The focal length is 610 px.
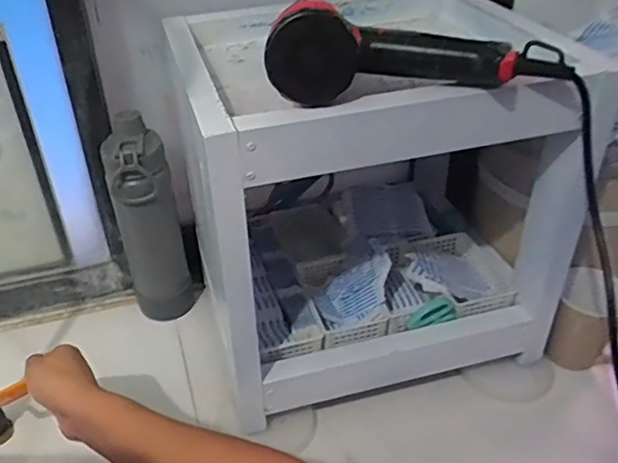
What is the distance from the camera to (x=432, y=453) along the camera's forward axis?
644 mm

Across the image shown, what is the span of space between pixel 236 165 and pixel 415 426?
0.366 meters

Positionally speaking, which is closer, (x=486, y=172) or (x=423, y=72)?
(x=423, y=72)

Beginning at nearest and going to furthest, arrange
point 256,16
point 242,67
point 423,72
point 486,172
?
point 423,72 < point 242,67 < point 256,16 < point 486,172

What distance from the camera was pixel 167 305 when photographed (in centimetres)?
77.3

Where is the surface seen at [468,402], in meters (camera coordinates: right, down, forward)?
(0.174, 0.188, 0.679)

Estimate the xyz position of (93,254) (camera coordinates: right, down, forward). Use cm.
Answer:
(-28.1, 3.0, 77.1)

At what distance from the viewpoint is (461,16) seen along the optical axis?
2.340 feet

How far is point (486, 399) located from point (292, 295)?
0.243m

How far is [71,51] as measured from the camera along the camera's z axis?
2.019 feet

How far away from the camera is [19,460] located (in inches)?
24.56

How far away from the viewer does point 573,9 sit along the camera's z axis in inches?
27.72

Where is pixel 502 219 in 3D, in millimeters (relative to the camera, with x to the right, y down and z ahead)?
(235, -15, 764)

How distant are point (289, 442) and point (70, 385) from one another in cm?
25.1

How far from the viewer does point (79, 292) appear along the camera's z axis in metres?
0.788

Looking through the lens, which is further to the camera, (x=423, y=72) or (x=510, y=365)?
(x=510, y=365)

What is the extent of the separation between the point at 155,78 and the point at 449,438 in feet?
1.724

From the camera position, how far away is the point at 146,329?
780mm

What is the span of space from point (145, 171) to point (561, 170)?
1.370 ft

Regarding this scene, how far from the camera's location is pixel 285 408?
638 millimetres

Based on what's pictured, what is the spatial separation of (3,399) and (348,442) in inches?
14.21

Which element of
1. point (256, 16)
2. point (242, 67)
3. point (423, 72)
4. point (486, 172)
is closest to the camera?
point (423, 72)

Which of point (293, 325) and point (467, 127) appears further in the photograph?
point (293, 325)
